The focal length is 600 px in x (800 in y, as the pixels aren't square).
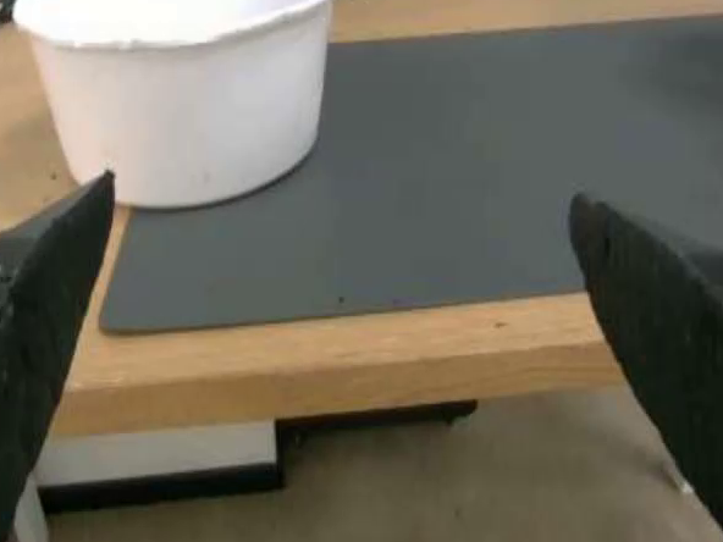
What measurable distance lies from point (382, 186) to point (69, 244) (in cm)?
31.9

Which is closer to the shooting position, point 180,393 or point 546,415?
point 180,393

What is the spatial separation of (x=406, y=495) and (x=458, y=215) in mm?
953

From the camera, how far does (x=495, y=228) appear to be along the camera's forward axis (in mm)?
376

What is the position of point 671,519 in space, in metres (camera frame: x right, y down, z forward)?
(0.598, 0.361, 1.258)

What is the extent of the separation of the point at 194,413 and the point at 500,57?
0.447 metres

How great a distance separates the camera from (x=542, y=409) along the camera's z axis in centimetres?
144.9

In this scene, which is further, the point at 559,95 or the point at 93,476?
the point at 93,476

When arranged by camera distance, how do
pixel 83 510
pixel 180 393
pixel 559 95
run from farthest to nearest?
pixel 83 510
pixel 559 95
pixel 180 393

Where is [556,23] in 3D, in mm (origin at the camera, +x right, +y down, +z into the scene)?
(224, -216, 704)

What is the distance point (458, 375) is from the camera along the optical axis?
1.003ft

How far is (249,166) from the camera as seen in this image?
38.7 centimetres

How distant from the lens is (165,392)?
0.289 meters

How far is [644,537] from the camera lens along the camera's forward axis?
1225mm

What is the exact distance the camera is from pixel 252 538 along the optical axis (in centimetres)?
117.8

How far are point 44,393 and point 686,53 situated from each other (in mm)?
671

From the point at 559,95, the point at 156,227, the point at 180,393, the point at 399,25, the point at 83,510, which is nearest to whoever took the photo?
the point at 180,393

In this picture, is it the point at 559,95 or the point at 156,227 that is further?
the point at 559,95

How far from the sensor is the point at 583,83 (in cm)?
55.9

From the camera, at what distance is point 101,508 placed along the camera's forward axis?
1208 millimetres

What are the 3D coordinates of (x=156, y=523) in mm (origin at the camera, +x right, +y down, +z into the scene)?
(-416, 384, 1195)

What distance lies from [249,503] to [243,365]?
39.80 inches

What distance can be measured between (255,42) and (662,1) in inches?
24.90
